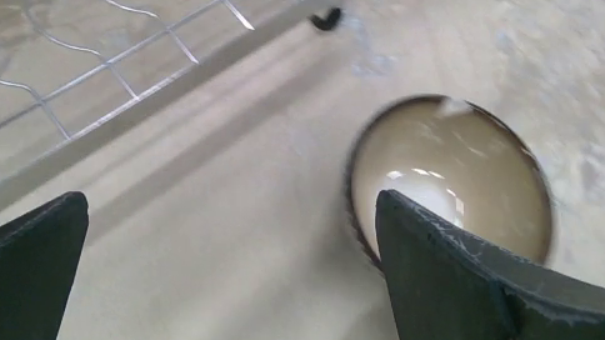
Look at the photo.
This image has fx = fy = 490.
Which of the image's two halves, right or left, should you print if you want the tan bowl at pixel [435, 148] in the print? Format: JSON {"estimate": "right"}
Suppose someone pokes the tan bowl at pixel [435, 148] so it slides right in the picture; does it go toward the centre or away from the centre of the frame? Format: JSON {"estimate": "away from the centre"}
